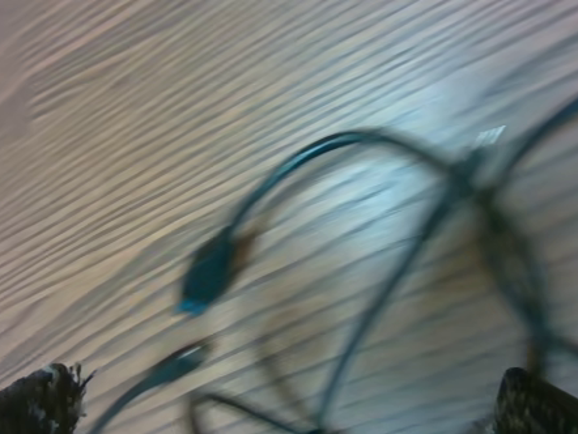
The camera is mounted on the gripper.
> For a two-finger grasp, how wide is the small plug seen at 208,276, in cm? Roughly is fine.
The small plug seen at 208,276: about 2 centimetres.
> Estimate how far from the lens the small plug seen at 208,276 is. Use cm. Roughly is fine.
Roughly 18 centimetres from the viewpoint.
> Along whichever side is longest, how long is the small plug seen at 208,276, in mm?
Best guess, 39 millimetres.
